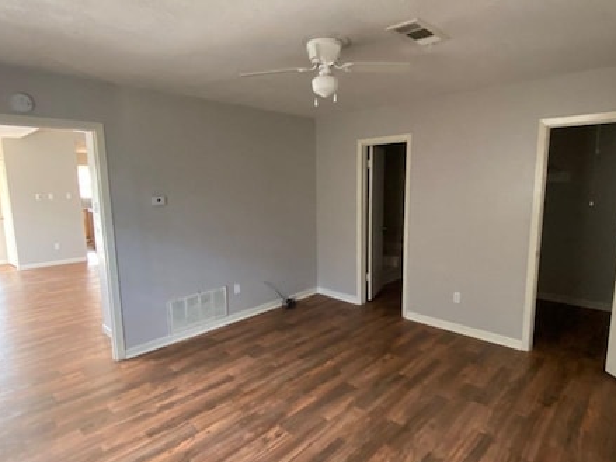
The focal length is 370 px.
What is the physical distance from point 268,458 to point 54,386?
76.0 inches

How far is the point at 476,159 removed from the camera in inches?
138

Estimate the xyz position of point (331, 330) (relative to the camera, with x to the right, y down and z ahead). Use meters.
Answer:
(0.27, 1.06, 3.95)

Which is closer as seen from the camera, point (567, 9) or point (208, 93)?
point (567, 9)

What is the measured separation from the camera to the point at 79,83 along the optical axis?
9.96 feet

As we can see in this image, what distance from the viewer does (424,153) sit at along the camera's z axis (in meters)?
3.86

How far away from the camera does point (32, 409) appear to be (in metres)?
2.67

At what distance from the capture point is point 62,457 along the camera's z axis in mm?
2205

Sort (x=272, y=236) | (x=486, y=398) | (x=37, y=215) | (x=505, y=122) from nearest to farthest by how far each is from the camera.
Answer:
(x=486, y=398) < (x=505, y=122) < (x=272, y=236) < (x=37, y=215)

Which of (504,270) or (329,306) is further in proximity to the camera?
(329,306)

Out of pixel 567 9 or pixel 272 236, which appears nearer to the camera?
pixel 567 9

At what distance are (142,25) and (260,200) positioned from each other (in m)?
2.52

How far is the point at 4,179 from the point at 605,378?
30.3 ft

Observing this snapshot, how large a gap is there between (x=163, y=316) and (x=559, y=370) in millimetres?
3568

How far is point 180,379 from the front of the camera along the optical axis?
120 inches

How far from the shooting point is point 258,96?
11.9 ft

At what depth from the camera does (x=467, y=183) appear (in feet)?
11.8

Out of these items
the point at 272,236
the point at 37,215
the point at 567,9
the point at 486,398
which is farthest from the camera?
the point at 37,215

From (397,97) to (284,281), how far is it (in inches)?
101

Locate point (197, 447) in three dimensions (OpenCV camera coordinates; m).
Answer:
(-0.66, 1.31, 2.26)

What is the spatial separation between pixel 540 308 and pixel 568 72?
2.89 metres

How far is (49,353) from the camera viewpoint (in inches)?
140

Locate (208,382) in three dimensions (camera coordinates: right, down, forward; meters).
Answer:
(-0.79, 1.21, 3.00)
